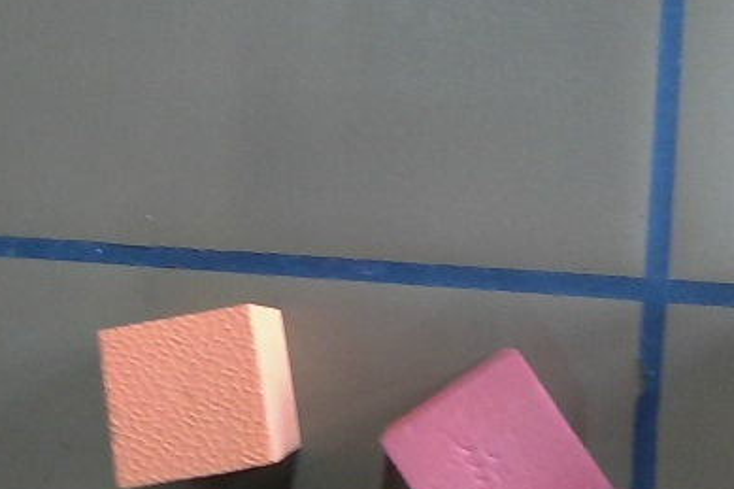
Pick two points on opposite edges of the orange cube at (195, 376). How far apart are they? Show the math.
Physical span ≈ 5.9 cm
Endpoints: (186, 316), (211, 474)
Apparent span = √((211 - 186)² + (474 - 316)²) = 160 px
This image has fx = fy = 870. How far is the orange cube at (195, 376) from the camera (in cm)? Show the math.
Depth = focal length × physical span / apparent span = 870 × 5.9 / 160 = 32.1 cm
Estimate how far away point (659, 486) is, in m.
0.36
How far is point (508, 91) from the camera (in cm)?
38.3
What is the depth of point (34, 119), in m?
0.41
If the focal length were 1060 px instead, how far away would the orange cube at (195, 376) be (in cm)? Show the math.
Depth = focal length × physical span / apparent span = 1060 × 5.9 / 160 = 39.1 cm
